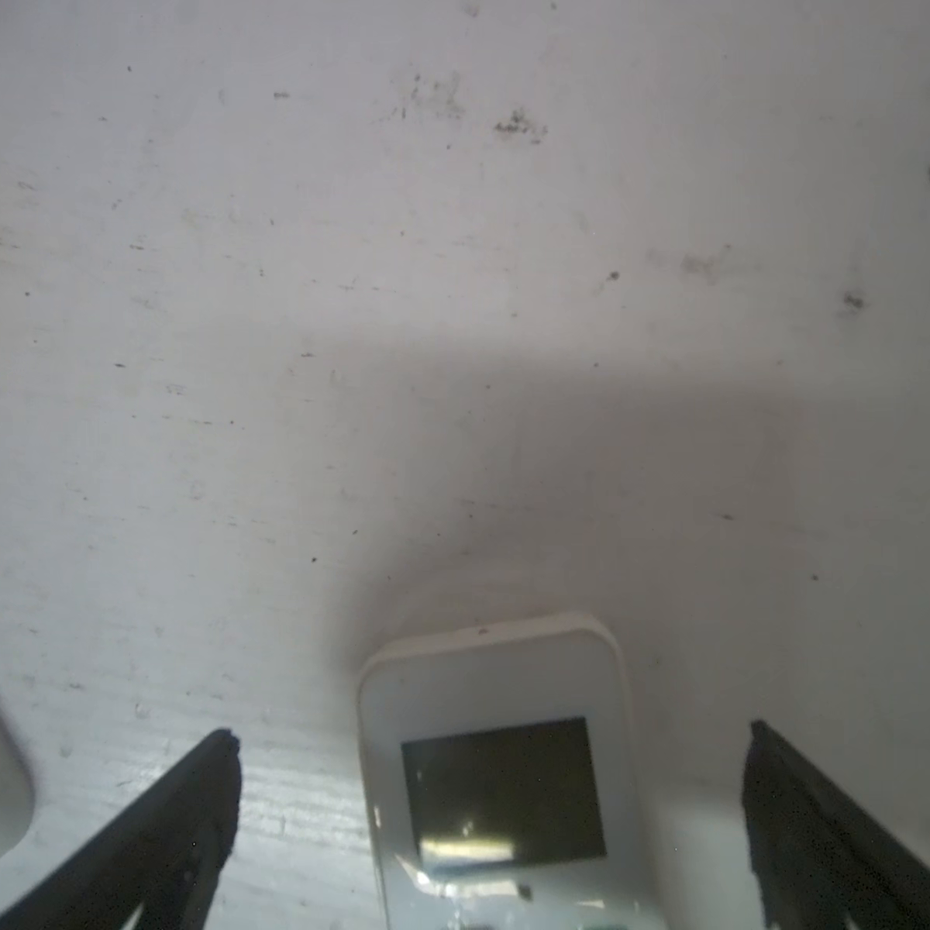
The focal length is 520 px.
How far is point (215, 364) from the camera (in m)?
0.123
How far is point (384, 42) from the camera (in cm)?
12.5
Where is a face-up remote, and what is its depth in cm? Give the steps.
Location: (478, 677)
Opposite edges: (366, 812), (634, 767)
Size in pixels = √((634 − 366)² + (812 − 767)²) = 272 px
Actual size ≈ 5.3 cm
Depth = focal length × actual size ÷ size in pixels = 520 × 5.3 ÷ 272 = 10.1 cm
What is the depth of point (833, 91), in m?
0.119
